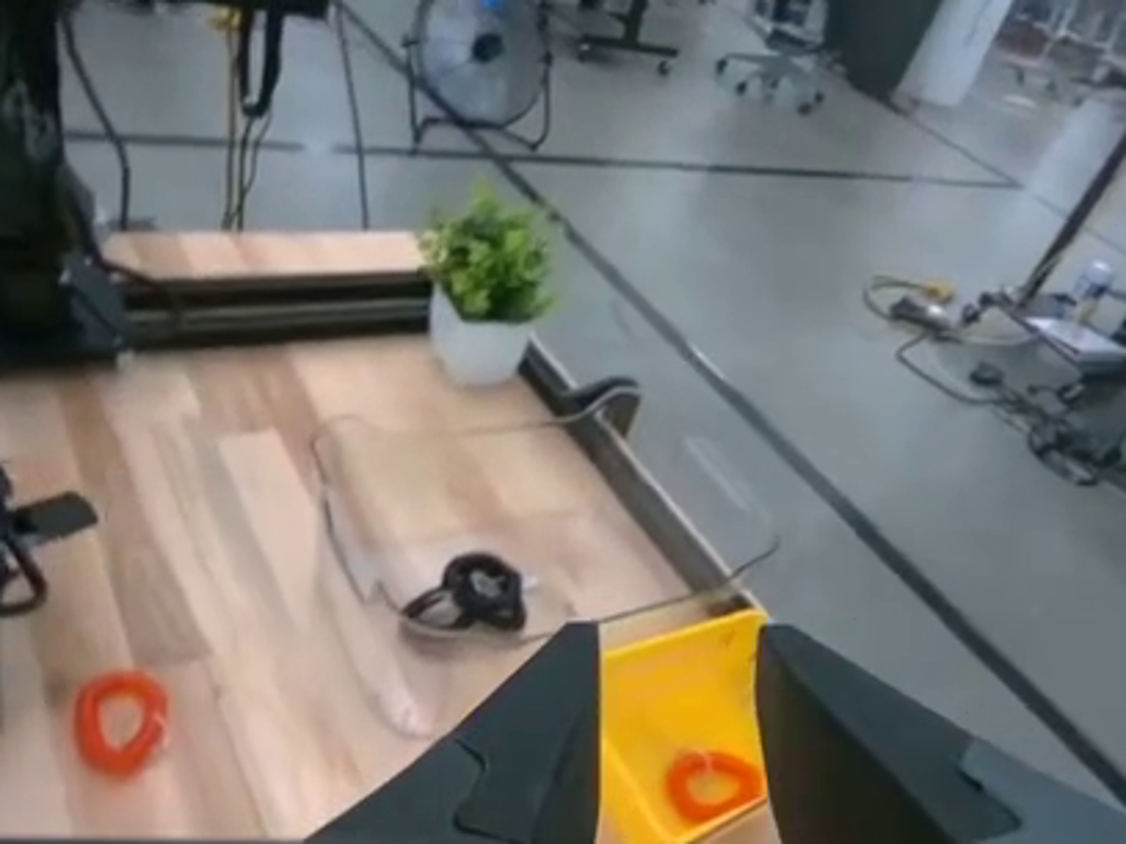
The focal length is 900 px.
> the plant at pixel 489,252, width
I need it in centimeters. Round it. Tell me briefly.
Looks like 10 centimeters.
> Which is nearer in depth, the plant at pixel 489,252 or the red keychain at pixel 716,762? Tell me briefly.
Pretty sure it's the red keychain.
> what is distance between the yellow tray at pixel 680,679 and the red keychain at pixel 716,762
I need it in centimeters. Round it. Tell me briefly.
Close to 5 centimeters.
